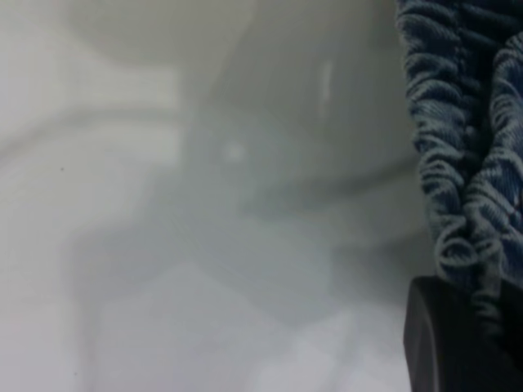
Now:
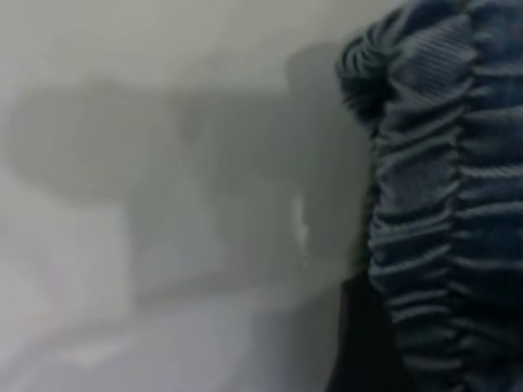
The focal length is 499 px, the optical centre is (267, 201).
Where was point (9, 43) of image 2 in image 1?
out of view
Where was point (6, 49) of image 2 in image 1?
out of view
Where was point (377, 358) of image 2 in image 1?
on the gripper
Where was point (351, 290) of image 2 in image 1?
on the gripper
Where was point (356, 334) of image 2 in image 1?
on the gripper
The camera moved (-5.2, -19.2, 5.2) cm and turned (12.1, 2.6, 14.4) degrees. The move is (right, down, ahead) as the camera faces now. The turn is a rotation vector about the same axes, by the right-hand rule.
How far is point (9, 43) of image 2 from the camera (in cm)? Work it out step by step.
Match in image 1: out of view, so can't triangulate
Depth ≈ 13.4 cm
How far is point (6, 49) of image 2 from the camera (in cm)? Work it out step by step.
Match in image 1: out of view, so can't triangulate
Depth ≈ 13.4 cm
